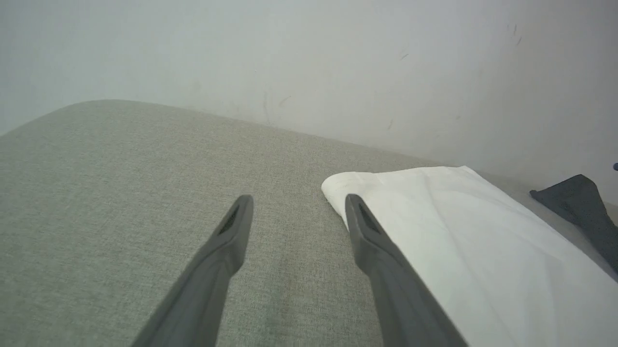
quick check: point x=209, y=314 or point x=49, y=19 closer to cam?
point x=209, y=314

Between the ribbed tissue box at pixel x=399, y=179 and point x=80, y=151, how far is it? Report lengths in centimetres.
not in the image

Point to a pale wall.
x=289, y=48

Along the viewing direction, how far away is point x=233, y=70? Report lengths in centimetres.
45.3

